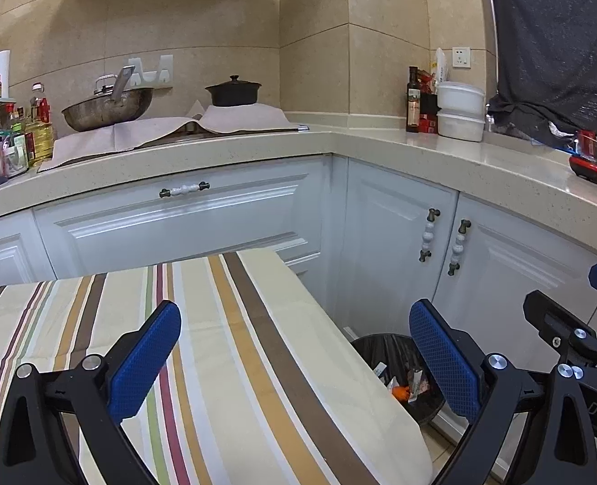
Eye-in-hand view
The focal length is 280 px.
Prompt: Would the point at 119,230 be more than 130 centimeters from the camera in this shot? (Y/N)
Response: N

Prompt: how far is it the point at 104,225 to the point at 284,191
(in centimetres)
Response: The point at 284,191 lies at a distance from the point at 104,225 of about 47.7 centimeters.

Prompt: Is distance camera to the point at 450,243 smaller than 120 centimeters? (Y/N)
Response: Y

